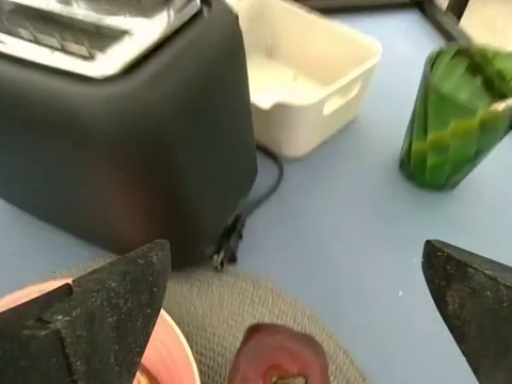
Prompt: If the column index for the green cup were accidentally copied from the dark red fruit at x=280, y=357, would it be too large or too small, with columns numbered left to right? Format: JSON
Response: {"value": "too small"}

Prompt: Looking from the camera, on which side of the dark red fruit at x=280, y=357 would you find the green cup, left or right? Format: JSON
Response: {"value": "right"}

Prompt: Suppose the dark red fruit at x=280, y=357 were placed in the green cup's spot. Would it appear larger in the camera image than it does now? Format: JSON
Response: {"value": "no"}

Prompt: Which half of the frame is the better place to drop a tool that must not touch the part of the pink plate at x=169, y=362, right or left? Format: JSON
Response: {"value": "right"}

